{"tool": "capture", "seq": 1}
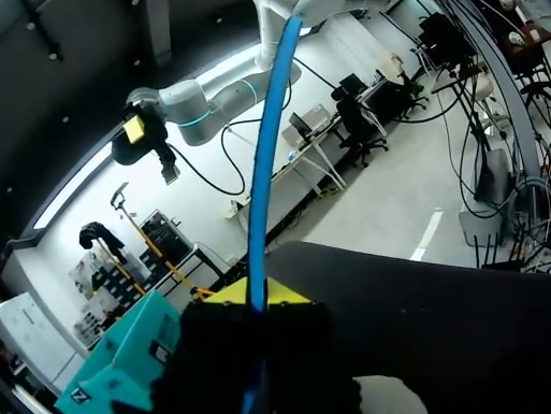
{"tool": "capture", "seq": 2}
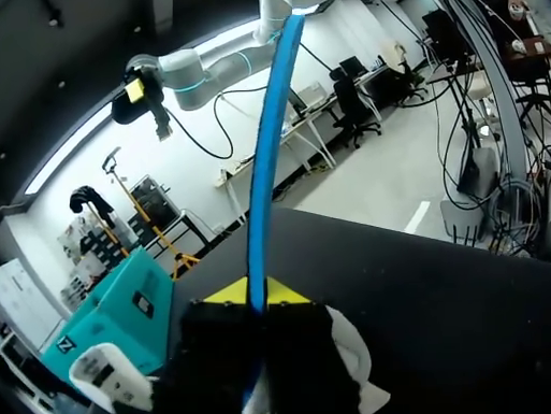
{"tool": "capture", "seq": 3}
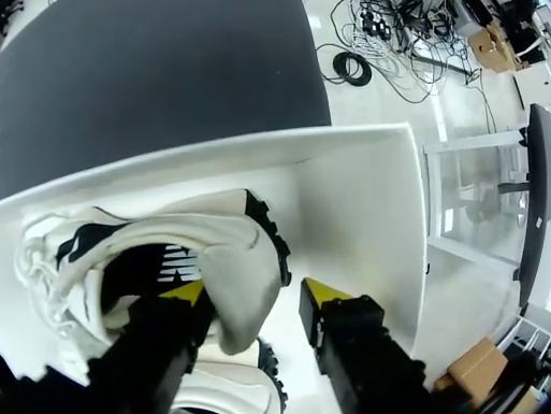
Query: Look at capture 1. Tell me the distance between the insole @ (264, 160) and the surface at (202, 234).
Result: Estimated: 3.07 m.
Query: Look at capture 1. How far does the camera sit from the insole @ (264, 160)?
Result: 0.09 m, roughly.
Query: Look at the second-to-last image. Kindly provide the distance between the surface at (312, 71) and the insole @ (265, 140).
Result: That's roughly 4.16 m.
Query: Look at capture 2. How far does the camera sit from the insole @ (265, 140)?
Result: Roughly 0.08 m.
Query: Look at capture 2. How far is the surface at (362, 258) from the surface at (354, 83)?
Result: My estimate is 3.54 m.
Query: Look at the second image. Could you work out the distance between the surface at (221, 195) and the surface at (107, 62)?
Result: ~2.64 m
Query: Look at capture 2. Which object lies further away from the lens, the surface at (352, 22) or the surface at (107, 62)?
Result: The surface at (352, 22) is more distant.
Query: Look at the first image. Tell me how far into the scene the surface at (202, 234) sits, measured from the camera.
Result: Its depth is about 2.97 m.
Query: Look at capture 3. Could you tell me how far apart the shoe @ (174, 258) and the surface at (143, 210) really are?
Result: Estimated: 0.06 m.
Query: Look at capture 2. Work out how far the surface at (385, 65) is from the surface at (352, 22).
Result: 1.57 m or so.
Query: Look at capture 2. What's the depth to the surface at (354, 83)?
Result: Somewhere near 2.99 m.
